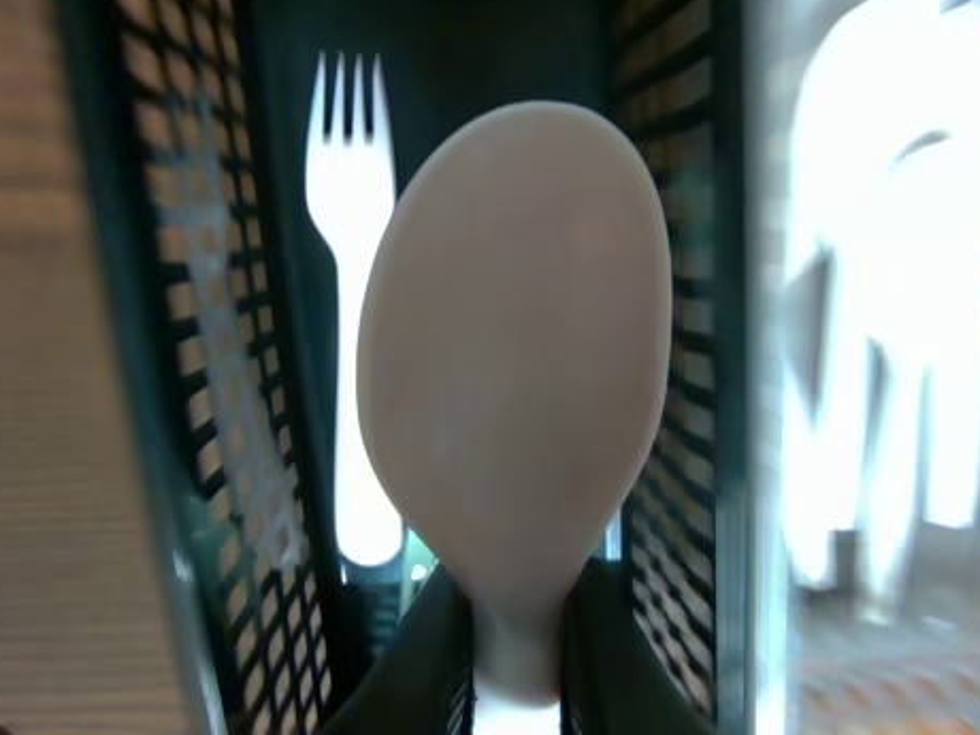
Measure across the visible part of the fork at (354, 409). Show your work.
Real size ≈ 13.6 cm
Edge pixels: (349, 136), (357, 562)
Apparent size = sqrt((357 - 349)^2 + (562 - 136)^2) = 426 px
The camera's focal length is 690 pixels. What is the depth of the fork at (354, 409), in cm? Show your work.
Depth = focal length * real size / apparent size = 690 * 13.6 / 426 = 22.0 cm
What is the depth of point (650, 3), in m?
0.167
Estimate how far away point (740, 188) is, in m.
0.134
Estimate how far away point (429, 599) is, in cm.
8.1
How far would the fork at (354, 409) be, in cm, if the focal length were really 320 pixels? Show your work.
Depth = focal length * real size / apparent size = 320 * 13.6 / 426 = 10.2 cm
